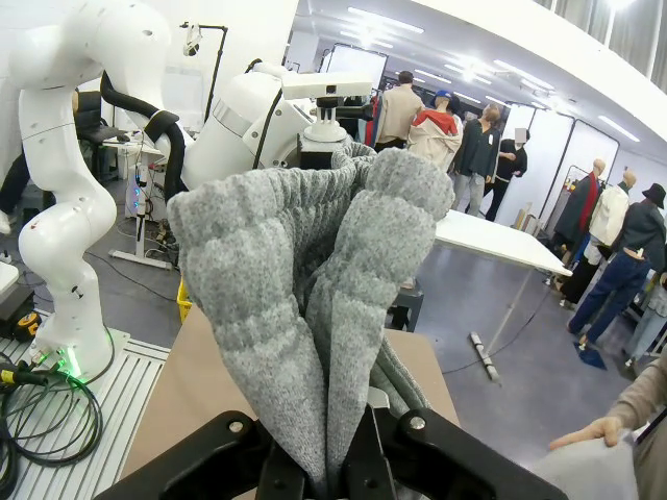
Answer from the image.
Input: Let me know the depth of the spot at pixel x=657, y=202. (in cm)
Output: Approximately 238.7 cm.
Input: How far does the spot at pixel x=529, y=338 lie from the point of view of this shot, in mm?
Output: Approximately 2764 mm.
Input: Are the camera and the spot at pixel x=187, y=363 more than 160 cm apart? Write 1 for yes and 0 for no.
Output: 0
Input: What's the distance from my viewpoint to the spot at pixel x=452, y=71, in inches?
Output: Approximately 219.9 in.
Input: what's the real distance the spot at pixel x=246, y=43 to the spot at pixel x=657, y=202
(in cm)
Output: Approximately 417.2 cm.
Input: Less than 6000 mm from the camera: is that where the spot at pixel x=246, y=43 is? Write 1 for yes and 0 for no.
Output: 1
